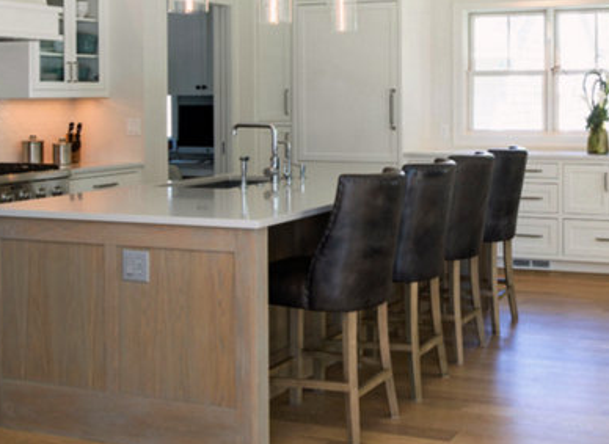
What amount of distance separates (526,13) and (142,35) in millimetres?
2982

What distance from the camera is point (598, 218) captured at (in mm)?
7189

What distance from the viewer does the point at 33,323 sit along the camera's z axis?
12.8 ft

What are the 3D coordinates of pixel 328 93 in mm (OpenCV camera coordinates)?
(191, -991, 8015)

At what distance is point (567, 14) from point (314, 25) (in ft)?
6.37

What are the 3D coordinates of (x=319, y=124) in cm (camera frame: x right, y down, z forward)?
(12, -75, 806)

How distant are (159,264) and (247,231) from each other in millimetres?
363

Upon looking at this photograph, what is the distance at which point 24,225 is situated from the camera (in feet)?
12.8

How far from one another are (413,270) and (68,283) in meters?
1.33

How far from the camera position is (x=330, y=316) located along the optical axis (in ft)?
16.3

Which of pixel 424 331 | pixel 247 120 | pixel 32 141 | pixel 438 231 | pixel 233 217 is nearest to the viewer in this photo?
pixel 233 217

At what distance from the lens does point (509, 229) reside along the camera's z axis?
17.8ft

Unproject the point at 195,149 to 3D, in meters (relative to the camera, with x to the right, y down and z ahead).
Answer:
(-0.88, -0.59, 8.53)

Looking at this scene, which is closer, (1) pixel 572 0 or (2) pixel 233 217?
(2) pixel 233 217

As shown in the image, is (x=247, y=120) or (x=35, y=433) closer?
(x=35, y=433)

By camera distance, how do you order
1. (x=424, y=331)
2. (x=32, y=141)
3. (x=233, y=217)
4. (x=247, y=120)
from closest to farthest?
(x=233, y=217) < (x=424, y=331) < (x=32, y=141) < (x=247, y=120)

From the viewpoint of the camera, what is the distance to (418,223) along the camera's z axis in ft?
13.5

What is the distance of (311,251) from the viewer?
4683 millimetres

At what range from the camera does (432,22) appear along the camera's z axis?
823cm

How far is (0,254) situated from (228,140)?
4.14 meters

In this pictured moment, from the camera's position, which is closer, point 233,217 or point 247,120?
point 233,217

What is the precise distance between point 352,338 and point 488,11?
4.96 metres

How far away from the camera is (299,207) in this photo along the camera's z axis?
376 cm
